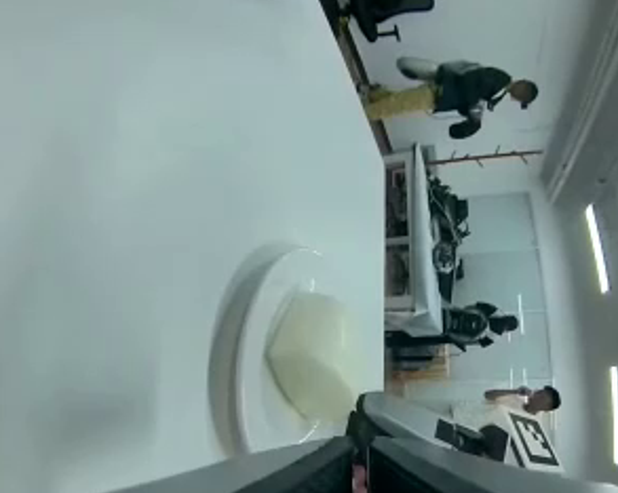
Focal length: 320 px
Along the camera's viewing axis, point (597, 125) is 3.0 metres out.
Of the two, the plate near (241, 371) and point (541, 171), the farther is point (541, 171).
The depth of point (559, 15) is 2.3 metres.
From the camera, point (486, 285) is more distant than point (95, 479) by 4.1 metres.
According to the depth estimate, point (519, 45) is 2.7 metres from the camera.
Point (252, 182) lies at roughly 0.2 metres from the camera.
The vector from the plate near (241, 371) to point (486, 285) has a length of 4.9 metres.
